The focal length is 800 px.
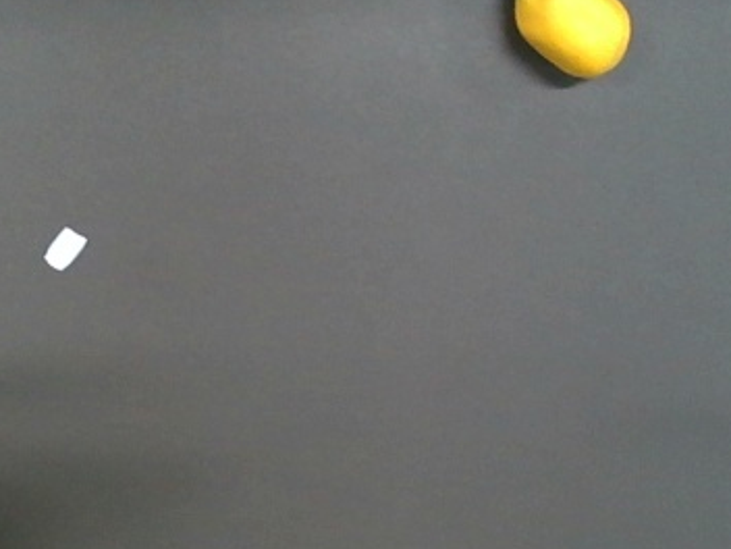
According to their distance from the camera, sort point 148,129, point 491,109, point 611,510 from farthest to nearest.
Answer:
point 611,510 > point 491,109 > point 148,129

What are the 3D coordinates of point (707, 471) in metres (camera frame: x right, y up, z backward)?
(0.270, -0.157, -0.656)

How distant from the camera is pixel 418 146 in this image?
57.6 centimetres

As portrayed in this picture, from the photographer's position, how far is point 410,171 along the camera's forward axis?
0.58m

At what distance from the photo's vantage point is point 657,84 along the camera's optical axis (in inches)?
23.52

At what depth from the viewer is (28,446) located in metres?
0.56

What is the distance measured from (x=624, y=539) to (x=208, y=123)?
45.9 cm

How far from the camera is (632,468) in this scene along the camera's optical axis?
0.65m

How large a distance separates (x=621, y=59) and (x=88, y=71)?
36.6 centimetres

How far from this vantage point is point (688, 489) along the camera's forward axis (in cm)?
65.7

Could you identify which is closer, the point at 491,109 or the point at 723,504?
the point at 491,109

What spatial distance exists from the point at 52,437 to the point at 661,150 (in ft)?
1.60

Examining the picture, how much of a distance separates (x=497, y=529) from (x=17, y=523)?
37.4 cm

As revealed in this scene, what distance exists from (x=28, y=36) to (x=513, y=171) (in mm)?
345

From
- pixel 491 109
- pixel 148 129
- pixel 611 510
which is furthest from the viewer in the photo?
pixel 611 510

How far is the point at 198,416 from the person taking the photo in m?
0.58

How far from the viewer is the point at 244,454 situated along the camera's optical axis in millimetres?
591

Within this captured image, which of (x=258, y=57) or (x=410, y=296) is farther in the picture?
(x=410, y=296)

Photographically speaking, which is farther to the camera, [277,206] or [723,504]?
[723,504]

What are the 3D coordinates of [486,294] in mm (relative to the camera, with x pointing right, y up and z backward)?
(87, -15, -602)

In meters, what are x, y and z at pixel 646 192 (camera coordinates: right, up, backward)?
(0.201, 0.058, -0.609)

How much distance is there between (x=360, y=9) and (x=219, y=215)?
16.7 cm

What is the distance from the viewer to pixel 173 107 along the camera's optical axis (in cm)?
54.5
